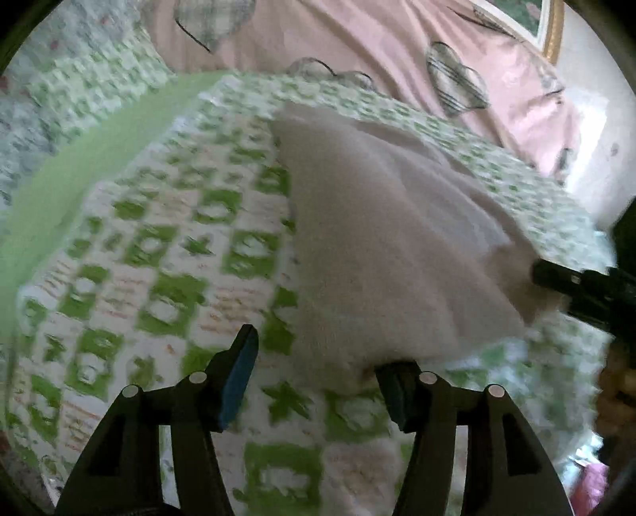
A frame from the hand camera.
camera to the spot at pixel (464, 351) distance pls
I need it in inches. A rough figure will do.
about 4 in
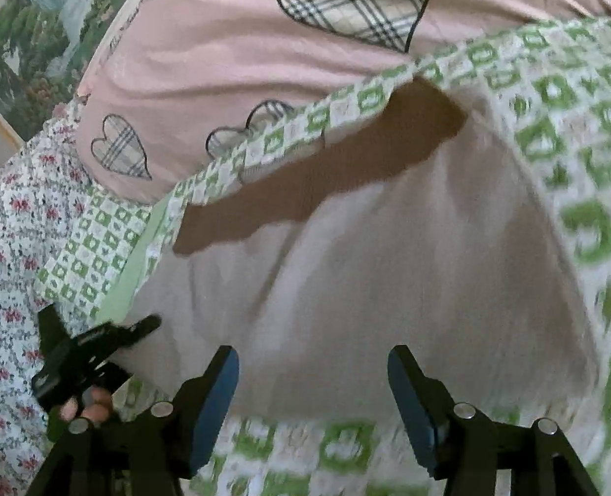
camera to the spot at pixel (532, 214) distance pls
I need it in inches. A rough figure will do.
about 5 in
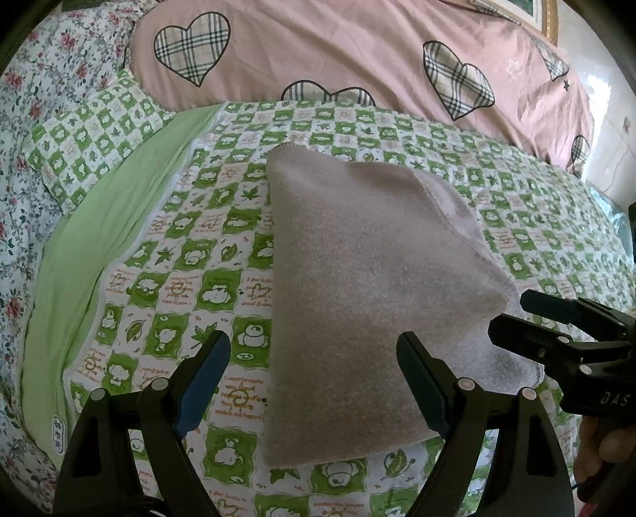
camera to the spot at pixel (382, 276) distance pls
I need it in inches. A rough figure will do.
about 6 in
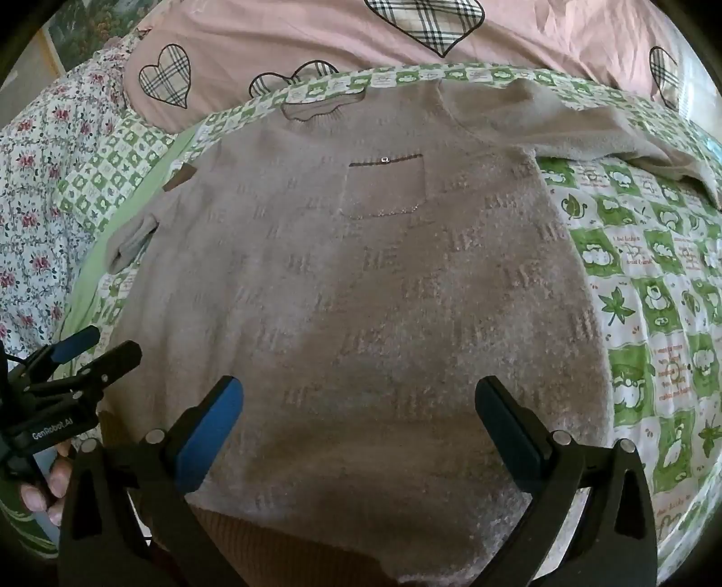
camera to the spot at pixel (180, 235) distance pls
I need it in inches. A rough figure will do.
about 12 in
